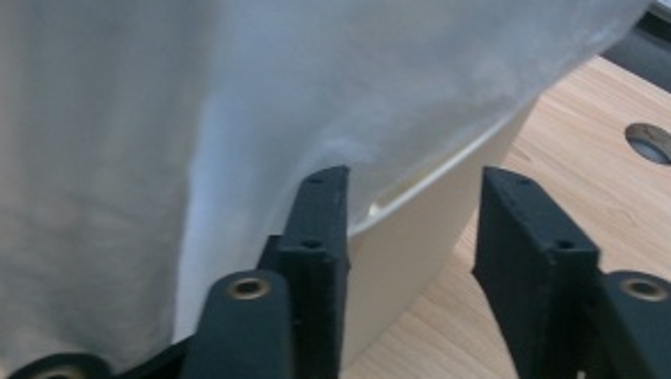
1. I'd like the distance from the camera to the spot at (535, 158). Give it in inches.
14.1 in
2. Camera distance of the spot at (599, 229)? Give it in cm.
31.9 cm
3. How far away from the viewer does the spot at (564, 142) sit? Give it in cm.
37.4 cm
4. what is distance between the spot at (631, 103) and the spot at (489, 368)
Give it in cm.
29.4 cm
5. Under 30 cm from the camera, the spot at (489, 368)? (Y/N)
Y
